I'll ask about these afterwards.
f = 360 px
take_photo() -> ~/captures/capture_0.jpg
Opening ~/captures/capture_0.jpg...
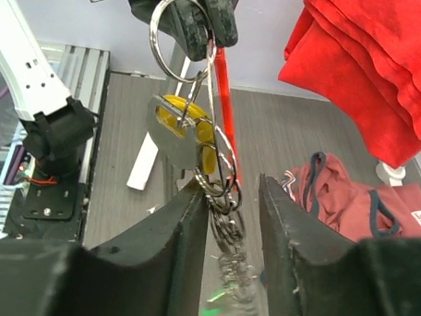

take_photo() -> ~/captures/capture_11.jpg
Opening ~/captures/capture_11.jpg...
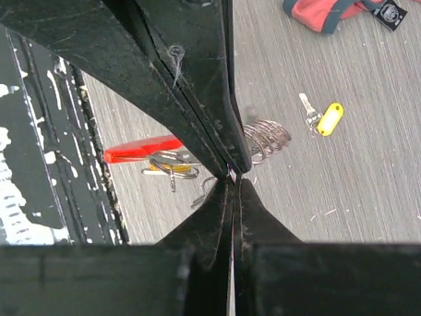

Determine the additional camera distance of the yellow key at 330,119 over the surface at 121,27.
Roughly 40.0 cm.

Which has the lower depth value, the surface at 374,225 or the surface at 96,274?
The surface at 96,274.

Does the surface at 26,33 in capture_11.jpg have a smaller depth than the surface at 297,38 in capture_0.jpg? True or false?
True.

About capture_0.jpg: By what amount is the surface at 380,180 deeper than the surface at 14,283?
Roughly 72.6 cm.

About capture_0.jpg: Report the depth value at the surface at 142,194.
Roughly 62.8 cm.

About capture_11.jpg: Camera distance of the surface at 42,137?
Roughly 45.8 cm.

